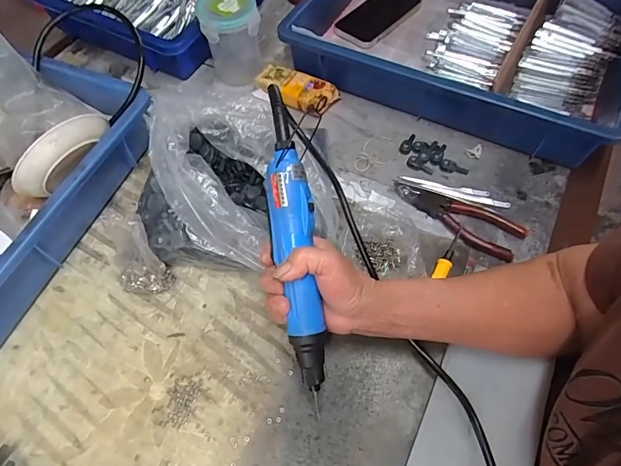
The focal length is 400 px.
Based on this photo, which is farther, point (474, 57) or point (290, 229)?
point (474, 57)

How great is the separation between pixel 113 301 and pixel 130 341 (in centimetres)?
5.1

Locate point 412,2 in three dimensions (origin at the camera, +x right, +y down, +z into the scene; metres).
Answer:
(0.160, -0.359, 0.625)

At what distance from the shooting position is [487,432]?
0.342 metres

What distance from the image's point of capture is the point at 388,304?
1.128 ft

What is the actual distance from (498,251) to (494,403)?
0.505 ft

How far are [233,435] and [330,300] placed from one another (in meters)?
0.153

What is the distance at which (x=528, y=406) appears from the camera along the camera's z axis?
0.349 m

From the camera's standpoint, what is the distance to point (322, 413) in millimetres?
367

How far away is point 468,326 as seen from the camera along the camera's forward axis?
343 millimetres

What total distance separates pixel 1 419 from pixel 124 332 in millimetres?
125

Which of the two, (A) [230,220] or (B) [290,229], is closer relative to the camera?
(B) [290,229]

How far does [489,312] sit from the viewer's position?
1.106ft

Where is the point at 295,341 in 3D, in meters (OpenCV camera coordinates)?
(-0.013, 0.093, 0.345)

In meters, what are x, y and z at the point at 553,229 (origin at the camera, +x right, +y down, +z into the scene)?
(0.265, -0.004, 0.437)

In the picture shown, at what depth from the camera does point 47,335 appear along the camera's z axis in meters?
0.409

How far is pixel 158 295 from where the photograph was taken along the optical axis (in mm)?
429

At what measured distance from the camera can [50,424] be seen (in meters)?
0.370

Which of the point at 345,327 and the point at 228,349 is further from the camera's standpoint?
the point at 228,349

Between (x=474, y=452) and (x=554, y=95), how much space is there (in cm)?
43.3

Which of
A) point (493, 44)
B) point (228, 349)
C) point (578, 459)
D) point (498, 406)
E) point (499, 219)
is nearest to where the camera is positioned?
point (578, 459)

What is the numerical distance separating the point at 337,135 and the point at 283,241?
23.0 centimetres

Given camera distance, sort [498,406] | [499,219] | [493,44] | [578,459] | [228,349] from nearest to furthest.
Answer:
[578,459] < [498,406] < [228,349] < [499,219] < [493,44]
